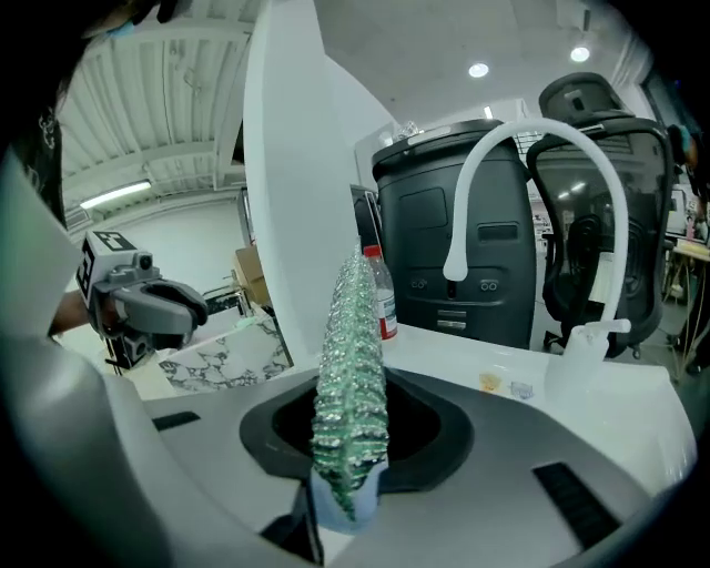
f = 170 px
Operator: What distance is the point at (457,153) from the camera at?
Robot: About 384 mm.
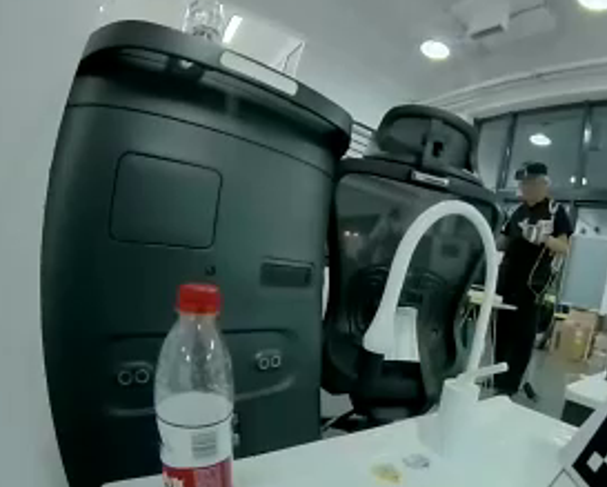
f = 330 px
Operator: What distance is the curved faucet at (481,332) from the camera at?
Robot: About 427 mm.
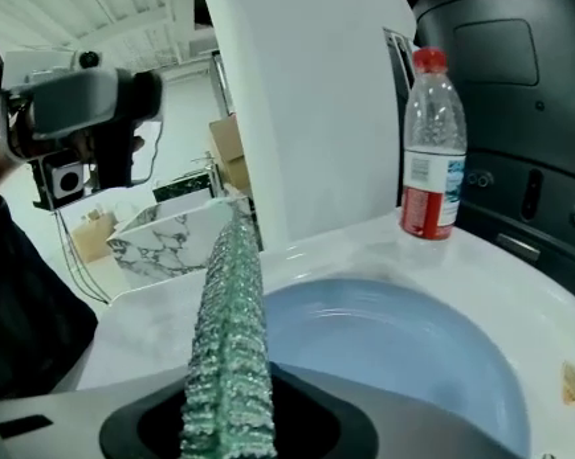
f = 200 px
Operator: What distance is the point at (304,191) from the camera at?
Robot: About 321 mm.
